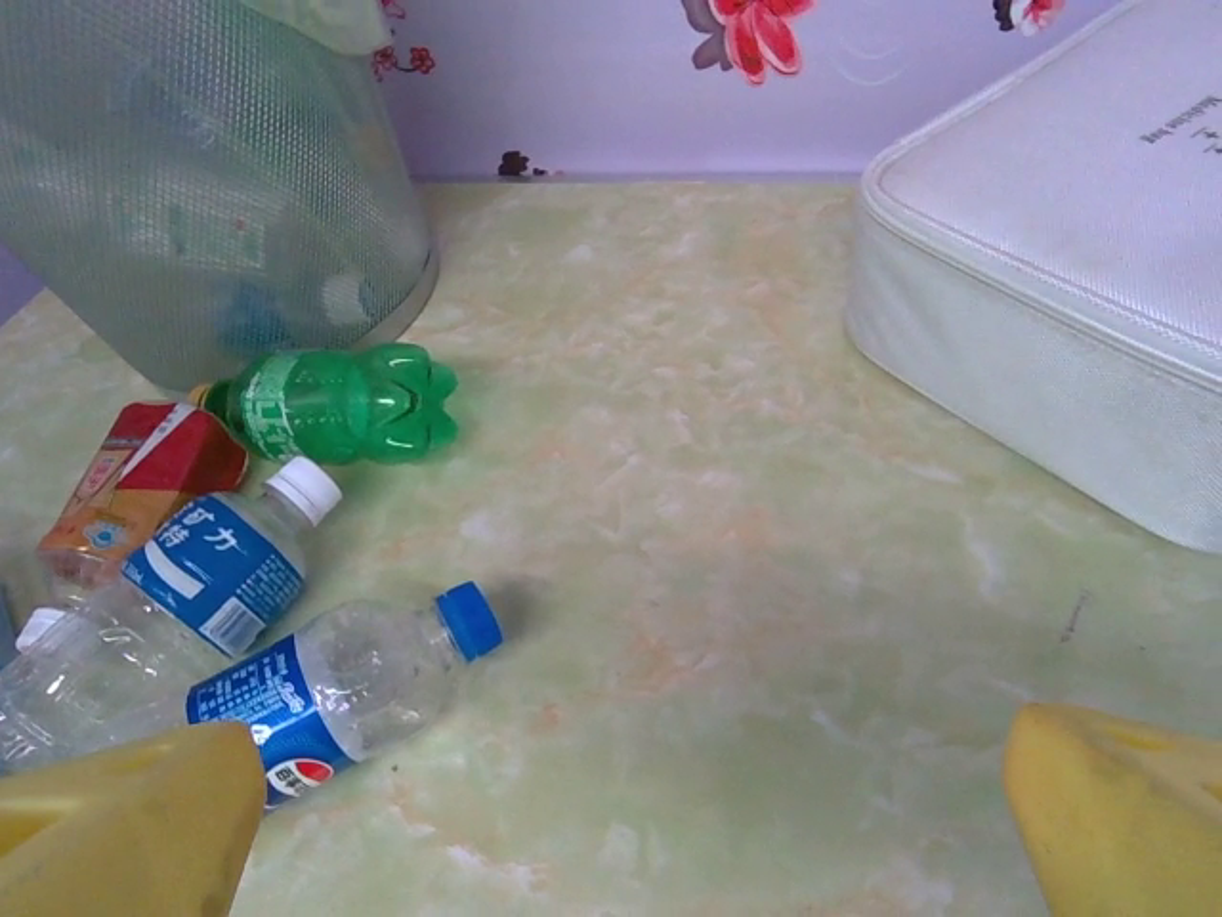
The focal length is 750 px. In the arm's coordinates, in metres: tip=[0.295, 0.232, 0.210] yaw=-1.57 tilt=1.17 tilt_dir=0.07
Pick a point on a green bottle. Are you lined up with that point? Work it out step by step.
Green bottle: at (346, 402)
Where the gripper would land if lowered straight down: below the image
Offset right in the image ≈ -0.161 m
Offset up in the image ≈ 0.232 m
Image right, in the arm's axes = (cos(yaw), sin(yaw)) = (cos(-1.57), sin(-1.57)) = (0.001, -1.000)
Image up, in the arm's axes = (-sin(yaw), cos(yaw)) = (1.000, 0.001)
Move = offset right · image right + offset up · image up = -0.161 · (0.001, -1.000) + 0.232 · (1.000, 0.001) = (0.232, 0.161) m
New position = tip + move = (0.295, 0.232) + (0.232, 0.161) = (0.527, 0.393) m
Distance to move = √(0.232² + 0.161²) = 0.282 m
Lined up (within 0.02 m)? 0.282 ≥ 0.02, so no
